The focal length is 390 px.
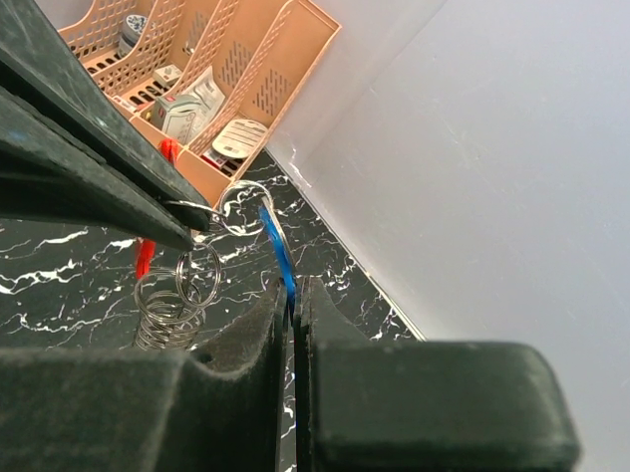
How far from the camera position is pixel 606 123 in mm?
505

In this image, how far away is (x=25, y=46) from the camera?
9.0 centimetres

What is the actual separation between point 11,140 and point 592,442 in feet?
2.796

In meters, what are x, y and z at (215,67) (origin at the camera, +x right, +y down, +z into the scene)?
(-0.187, -0.318, 0.738)

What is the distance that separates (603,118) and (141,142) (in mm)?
595

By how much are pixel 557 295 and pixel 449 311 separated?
182 mm

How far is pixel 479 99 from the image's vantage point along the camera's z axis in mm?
580

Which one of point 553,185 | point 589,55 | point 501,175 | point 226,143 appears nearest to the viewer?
point 589,55

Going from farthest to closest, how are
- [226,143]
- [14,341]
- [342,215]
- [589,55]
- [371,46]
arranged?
[342,215] → [226,143] → [371,46] → [589,55] → [14,341]

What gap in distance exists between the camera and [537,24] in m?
0.512

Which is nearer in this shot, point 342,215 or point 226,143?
point 226,143

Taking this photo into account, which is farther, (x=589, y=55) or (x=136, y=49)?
(x=136, y=49)

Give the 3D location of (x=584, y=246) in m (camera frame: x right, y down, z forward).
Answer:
(0.393, 0.015, 0.563)

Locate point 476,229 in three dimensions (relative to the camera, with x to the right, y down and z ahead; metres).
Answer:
(0.268, -0.011, 0.645)

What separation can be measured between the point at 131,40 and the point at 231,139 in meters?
0.242

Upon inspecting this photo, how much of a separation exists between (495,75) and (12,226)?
26.35 inches

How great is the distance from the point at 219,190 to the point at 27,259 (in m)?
0.259

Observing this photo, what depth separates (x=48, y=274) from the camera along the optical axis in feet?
1.520

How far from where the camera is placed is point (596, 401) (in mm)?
619

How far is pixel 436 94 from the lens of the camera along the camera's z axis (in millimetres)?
613

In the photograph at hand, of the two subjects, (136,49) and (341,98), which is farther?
(341,98)

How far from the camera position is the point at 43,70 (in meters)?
0.093

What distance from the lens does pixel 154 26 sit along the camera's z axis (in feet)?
2.043
